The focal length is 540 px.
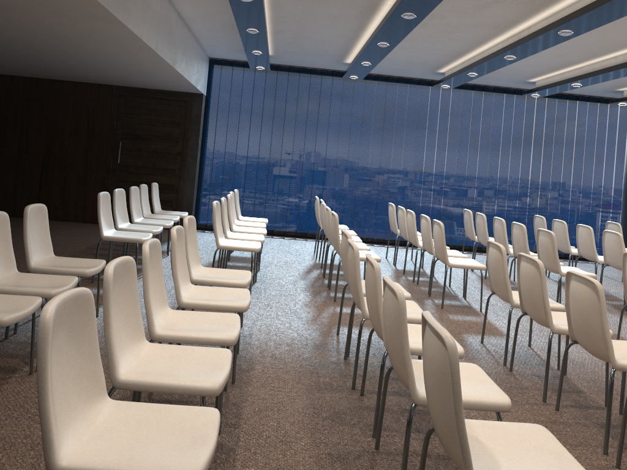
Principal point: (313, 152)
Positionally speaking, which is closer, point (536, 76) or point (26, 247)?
point (26, 247)

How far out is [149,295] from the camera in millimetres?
2714

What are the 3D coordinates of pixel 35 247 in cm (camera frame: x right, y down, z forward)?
(-211, 73, 408)

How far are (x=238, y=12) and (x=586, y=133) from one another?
24.9 ft

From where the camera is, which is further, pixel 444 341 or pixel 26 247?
pixel 26 247

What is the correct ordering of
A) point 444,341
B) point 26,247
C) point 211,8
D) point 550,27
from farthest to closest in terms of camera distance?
point 211,8 → point 550,27 → point 26,247 → point 444,341

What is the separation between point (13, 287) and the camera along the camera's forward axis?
3.28 m

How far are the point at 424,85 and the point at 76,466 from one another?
9206mm

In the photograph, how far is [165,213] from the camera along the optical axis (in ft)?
25.7

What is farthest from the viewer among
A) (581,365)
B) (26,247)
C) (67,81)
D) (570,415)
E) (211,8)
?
(67,81)

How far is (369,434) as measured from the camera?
282 centimetres

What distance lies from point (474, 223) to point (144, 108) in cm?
640

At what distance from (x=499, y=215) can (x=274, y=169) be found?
170 inches

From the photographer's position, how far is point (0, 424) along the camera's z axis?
260 cm

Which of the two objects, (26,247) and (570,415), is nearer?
(570,415)

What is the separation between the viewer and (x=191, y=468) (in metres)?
1.56

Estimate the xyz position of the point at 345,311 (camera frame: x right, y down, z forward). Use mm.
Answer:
(311, 1538, 5186)

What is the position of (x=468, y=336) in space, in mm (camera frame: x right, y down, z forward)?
(1366, 1621, 4722)

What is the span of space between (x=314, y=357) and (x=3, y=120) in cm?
793

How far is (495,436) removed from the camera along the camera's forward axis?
76.8 inches

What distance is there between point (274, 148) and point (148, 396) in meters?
6.98

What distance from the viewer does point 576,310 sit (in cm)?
311

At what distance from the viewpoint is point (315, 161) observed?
389 inches
